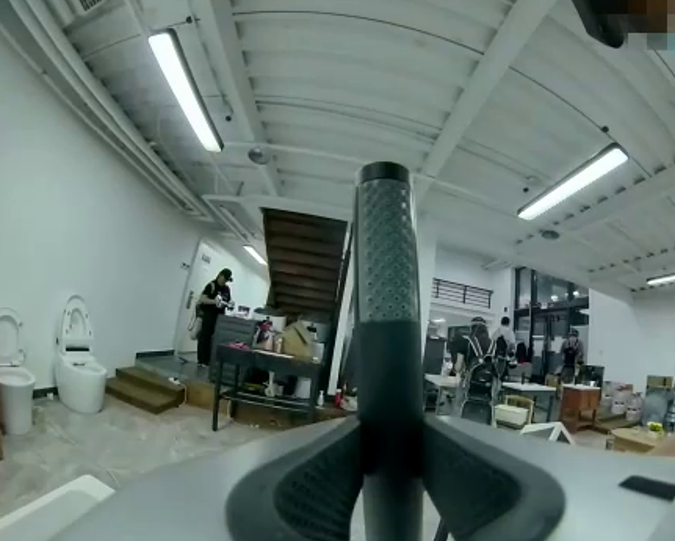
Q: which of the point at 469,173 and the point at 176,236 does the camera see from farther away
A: point at 176,236
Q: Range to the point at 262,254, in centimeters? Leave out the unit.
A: 502
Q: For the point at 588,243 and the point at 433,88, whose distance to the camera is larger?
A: point at 588,243
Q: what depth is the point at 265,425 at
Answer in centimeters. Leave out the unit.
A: 224
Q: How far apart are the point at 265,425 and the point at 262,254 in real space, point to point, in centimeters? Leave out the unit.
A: 348
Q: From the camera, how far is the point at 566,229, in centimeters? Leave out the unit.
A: 200
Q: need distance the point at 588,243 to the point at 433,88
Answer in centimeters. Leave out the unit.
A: 296
